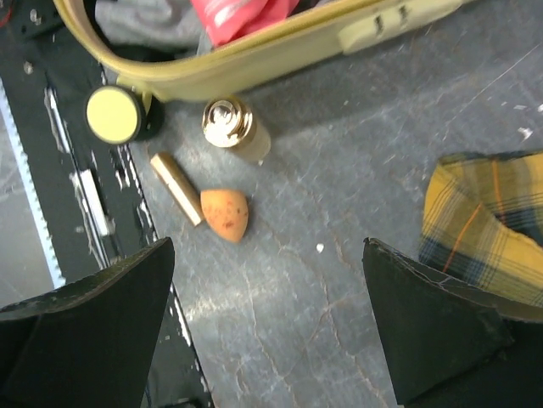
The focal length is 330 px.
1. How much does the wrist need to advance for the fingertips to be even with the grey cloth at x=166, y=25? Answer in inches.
6.9
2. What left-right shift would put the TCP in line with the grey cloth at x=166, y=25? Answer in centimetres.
left 7.5
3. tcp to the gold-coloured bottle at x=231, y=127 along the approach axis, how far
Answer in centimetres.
10.1
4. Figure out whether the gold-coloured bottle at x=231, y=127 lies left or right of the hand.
left
